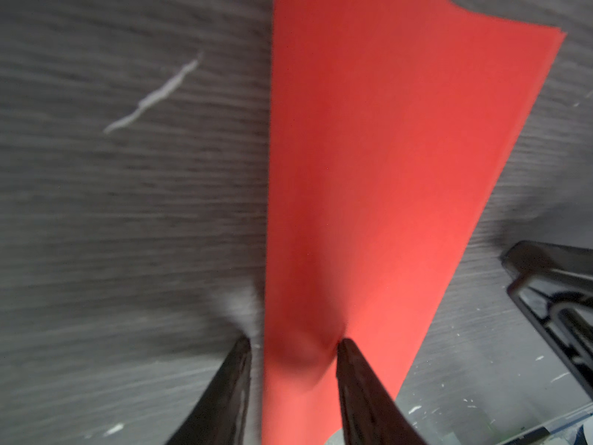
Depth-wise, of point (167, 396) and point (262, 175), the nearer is point (262, 175).
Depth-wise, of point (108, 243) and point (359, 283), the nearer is point (108, 243).
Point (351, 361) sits 8 cm from the camera.
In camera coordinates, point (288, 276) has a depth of 8 cm.
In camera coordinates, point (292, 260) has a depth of 8 cm.
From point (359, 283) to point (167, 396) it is 8 cm.
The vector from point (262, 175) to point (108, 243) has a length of 4 cm.
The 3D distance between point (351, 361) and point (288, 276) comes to 3 cm.
